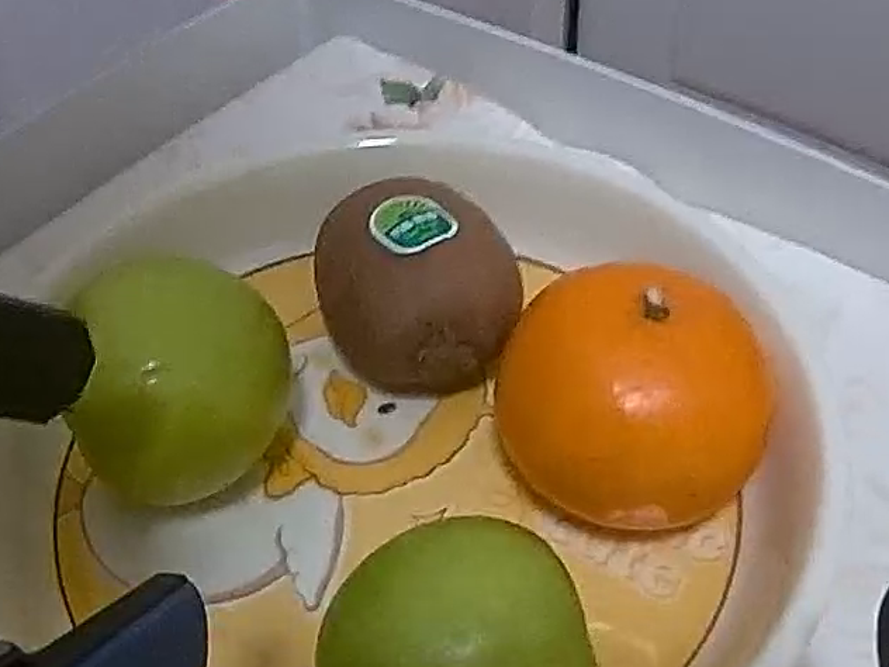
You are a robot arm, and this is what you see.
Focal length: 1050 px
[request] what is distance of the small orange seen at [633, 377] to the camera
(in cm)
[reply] 20.8 cm
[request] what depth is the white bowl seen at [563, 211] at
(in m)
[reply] 0.286 m
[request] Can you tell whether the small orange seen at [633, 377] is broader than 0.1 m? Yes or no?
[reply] no
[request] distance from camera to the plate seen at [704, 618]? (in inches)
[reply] 8.6 in
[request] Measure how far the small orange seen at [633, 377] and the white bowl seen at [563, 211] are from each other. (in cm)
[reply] 9.1 cm
